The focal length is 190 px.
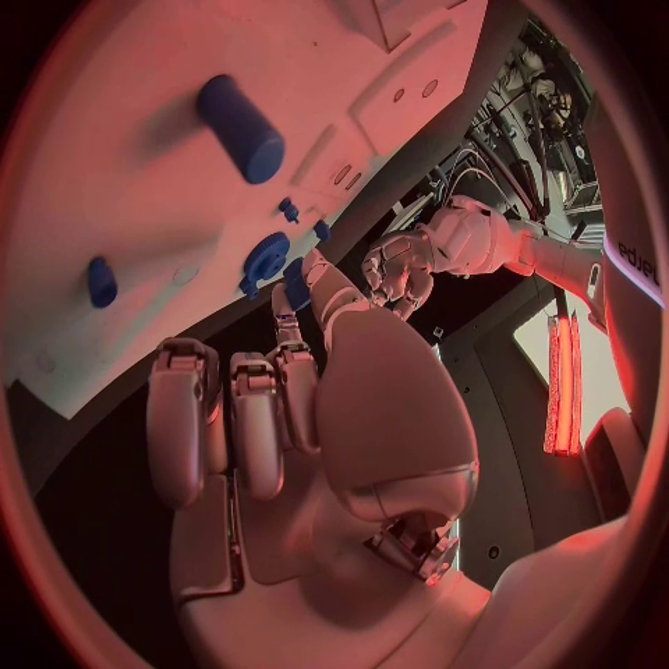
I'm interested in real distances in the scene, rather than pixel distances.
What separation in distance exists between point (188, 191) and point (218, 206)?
0.027m

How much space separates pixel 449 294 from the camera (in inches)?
91.74

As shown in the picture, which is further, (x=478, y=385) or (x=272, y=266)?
(x=478, y=385)

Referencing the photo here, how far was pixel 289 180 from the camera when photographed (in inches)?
5.30

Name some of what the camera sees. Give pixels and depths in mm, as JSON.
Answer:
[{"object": "blue gear", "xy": [265, 258], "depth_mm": 191}]

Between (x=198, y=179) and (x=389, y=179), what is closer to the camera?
(x=198, y=179)

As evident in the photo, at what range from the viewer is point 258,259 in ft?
0.603

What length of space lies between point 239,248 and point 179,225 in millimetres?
82

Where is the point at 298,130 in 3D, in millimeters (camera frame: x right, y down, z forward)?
(-20, -107, 95)

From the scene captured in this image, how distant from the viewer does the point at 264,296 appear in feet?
1.182

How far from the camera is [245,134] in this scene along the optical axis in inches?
1.53

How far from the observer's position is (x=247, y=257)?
183 mm

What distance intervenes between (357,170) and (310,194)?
0.204 ft

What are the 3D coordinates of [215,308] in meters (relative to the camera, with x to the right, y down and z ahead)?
(-0.144, -0.026, 0.210)

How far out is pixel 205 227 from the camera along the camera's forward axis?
3.93 inches

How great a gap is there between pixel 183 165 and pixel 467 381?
2.255 m

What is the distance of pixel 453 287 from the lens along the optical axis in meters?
2.292

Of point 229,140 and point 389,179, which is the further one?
point 389,179
